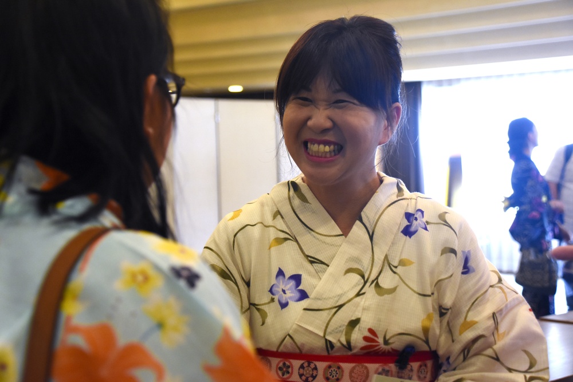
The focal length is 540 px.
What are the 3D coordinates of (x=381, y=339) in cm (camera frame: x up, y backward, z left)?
(-35, -124, -22)

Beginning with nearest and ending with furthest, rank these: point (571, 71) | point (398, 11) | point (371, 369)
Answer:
1. point (371, 369)
2. point (398, 11)
3. point (571, 71)

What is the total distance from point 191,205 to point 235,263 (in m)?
3.63

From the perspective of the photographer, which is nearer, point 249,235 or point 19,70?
point 19,70

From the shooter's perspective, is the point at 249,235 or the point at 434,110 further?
the point at 434,110

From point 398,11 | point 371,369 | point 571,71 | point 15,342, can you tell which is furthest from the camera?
point 571,71

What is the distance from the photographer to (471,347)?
128 centimetres

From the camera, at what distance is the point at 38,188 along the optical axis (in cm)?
56

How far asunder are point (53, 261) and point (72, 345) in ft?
0.26

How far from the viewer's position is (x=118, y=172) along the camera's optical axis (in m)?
0.60

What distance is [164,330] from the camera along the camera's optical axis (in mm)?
520

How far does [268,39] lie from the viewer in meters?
5.53

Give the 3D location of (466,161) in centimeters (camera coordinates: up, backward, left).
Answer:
(38, -699, -235)

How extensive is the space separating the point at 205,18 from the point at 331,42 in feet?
15.0

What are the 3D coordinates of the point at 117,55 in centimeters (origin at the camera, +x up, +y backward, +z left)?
(15, -59, 19)

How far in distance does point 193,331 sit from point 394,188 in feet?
3.42

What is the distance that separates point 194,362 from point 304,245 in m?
0.86

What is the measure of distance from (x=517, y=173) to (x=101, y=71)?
268cm

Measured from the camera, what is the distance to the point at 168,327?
1.71 feet

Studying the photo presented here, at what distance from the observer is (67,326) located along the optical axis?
0.49 meters

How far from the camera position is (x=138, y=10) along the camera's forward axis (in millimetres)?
615

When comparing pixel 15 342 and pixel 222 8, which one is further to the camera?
pixel 222 8

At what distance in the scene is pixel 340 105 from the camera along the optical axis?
4.40ft
